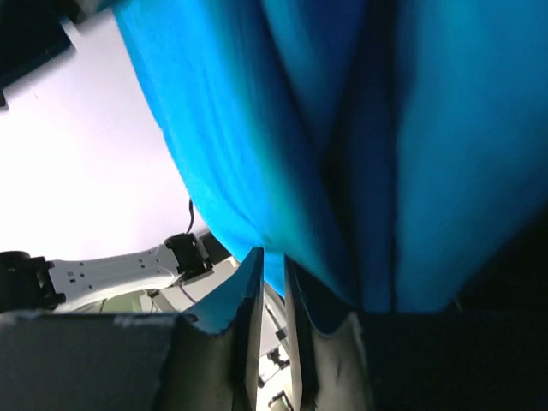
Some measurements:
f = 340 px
Q1. How far must the arm move sideways so the gripper is aligned with the blue cloth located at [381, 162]? Answer in millimetres.
A1. 32 mm to the right.

